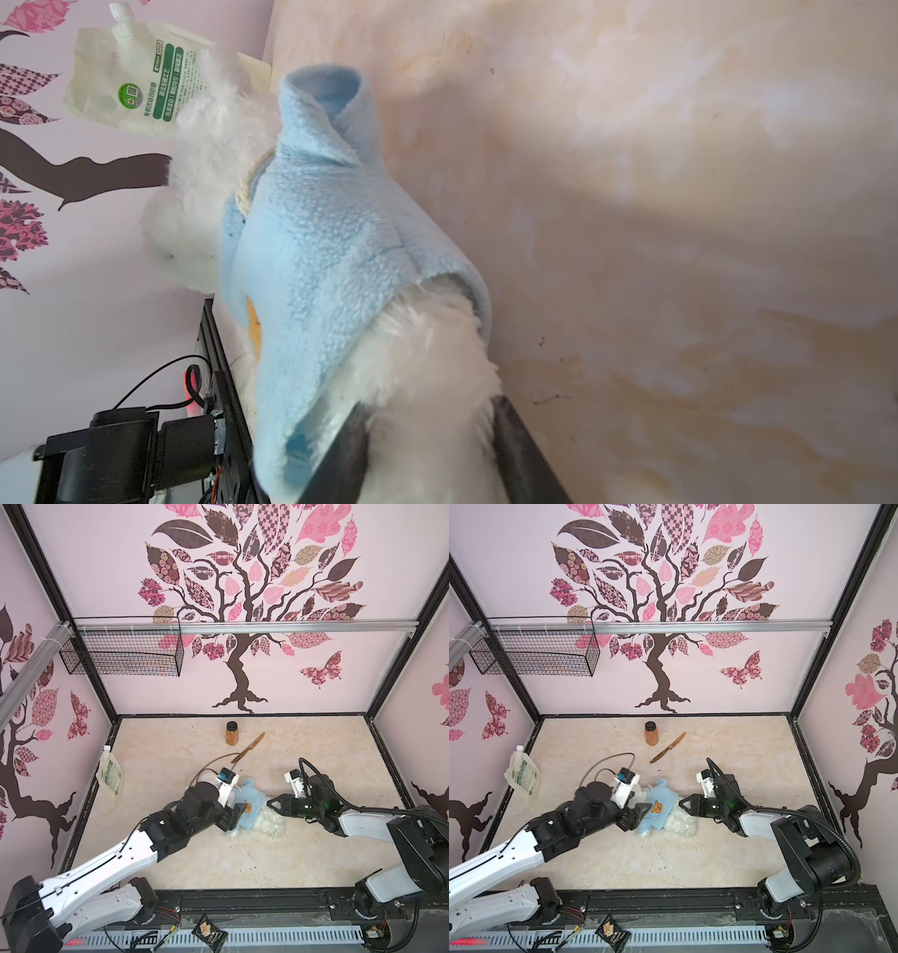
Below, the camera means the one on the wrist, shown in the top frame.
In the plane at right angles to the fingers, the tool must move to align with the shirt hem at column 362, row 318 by 0.02 metres to the left and 0.02 metres up.
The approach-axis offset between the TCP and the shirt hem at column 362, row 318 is 0.01 metres.
